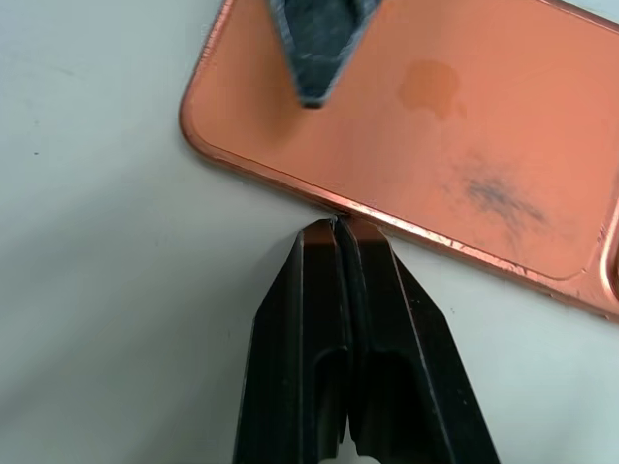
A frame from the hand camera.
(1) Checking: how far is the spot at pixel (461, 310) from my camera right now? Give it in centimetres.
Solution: I'd say 9.9 cm.
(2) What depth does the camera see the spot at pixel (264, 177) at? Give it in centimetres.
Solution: About 9.6 cm.
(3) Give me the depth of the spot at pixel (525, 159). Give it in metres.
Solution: About 0.102 m.
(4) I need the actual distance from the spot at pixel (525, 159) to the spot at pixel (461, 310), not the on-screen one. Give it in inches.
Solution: About 1.7 in.
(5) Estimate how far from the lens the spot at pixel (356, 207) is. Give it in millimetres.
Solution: The spot at pixel (356, 207) sits about 97 mm away.
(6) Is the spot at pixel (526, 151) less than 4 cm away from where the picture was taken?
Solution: no
